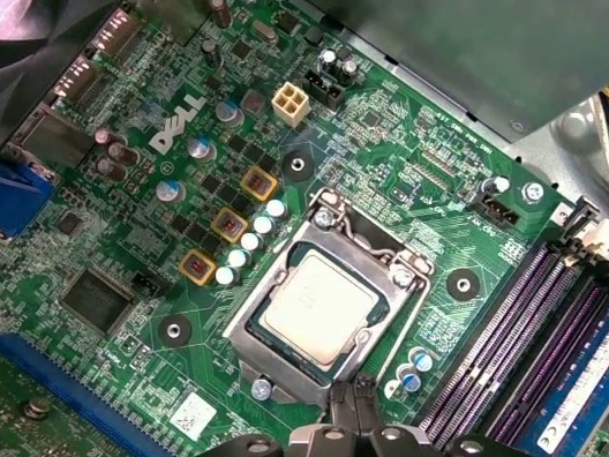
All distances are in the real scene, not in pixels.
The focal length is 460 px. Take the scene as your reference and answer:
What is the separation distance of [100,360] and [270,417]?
0.211 feet

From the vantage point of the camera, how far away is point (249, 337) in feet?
0.529

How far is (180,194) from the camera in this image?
17.1 centimetres

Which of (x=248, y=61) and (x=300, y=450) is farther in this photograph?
(x=248, y=61)

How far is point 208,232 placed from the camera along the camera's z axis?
0.557 feet

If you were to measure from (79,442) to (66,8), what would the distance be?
0.124 meters

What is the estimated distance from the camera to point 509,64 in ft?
0.447

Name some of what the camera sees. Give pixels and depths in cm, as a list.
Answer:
- blue module (598, 375): 13.8 cm
- green motherboard (419, 163): 17.0 cm
- cpu (321, 306): 16.1 cm

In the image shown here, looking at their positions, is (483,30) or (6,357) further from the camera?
(6,357)

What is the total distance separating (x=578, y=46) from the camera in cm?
11.2

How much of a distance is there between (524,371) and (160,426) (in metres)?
0.131

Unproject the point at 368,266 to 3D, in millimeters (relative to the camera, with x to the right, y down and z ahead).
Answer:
(23, 13, 162)

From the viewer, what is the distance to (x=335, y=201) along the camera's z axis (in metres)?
0.165

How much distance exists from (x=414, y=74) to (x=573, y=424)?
0.135 metres

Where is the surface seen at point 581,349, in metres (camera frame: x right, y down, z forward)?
(0.094, 0.041, 0.150)

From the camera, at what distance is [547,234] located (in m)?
0.163

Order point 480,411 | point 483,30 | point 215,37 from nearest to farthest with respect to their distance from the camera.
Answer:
1. point 483,30
2. point 480,411
3. point 215,37

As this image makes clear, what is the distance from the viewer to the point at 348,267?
0.162 meters
